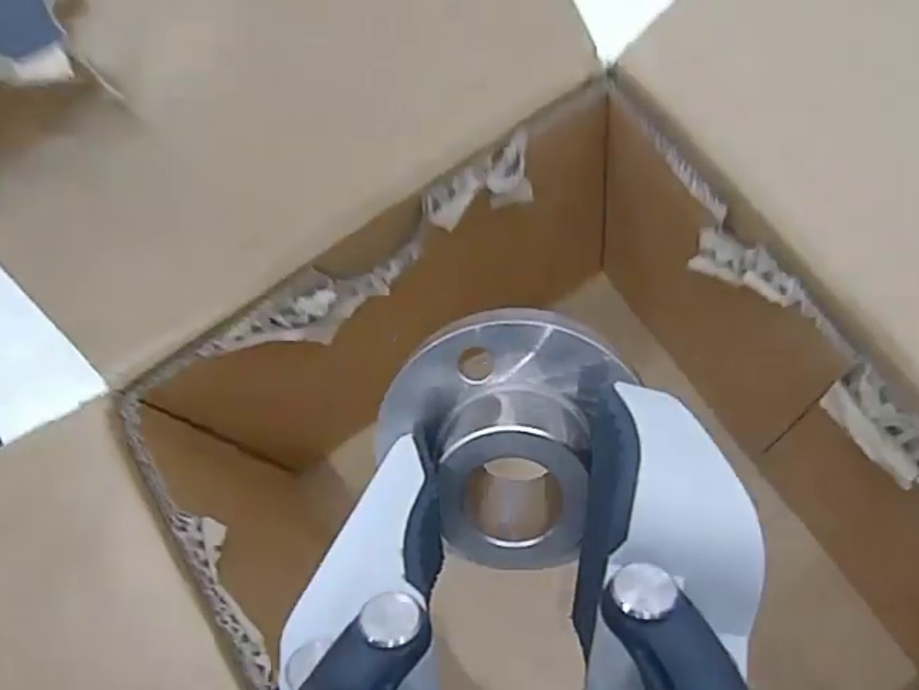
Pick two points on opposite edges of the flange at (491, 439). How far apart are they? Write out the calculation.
Real size ~ 4.7 cm
Edge pixels: (454, 550), (536, 311)
Apparent size = sqrt((536 - 454)**2 + (550 - 311)**2) = 253 px
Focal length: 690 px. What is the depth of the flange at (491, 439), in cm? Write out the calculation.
Distance from the camera = focal length * real size / apparent size = 690 * 4.7 / 253 = 12.8 cm
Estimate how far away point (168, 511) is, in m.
0.25
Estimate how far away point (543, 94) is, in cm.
27.5
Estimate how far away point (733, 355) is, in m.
0.33
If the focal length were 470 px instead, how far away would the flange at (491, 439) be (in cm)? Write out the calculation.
Distance from the camera = focal length * real size / apparent size = 470 * 4.7 / 253 = 8.7 cm
